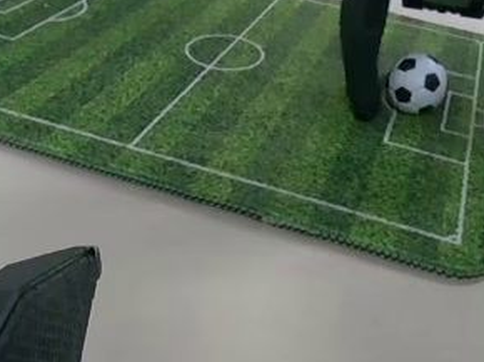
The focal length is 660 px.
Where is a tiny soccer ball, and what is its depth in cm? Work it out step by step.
Location: (418, 79)
Edges: (388, 83), (446, 83)
Size in pixels = 446 - 388 = 58 px
Physical size ~ 2.3 cm
Depth = focal length * physical size / size in pixels = 660 * 2.3 / 58 = 26.2 cm
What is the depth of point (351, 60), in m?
0.245
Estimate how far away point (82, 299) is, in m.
0.096
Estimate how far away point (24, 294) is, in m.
0.075
